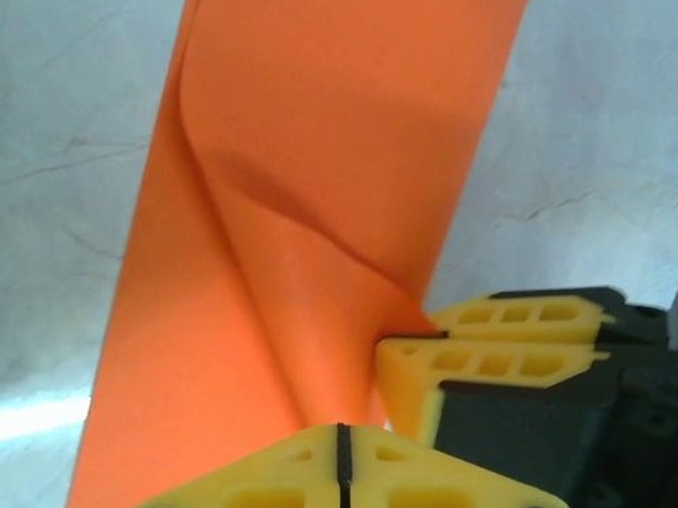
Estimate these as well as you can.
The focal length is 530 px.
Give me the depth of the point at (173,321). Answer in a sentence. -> I'd estimate 12.3 cm.
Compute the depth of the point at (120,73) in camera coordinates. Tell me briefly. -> 10.5 cm or so.
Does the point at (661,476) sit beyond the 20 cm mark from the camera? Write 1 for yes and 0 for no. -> 0
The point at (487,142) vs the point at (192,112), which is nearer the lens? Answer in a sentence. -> The closer one is the point at (192,112).
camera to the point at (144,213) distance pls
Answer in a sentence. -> I'd estimate 11.4 cm.
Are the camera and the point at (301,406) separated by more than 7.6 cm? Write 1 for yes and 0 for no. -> 1
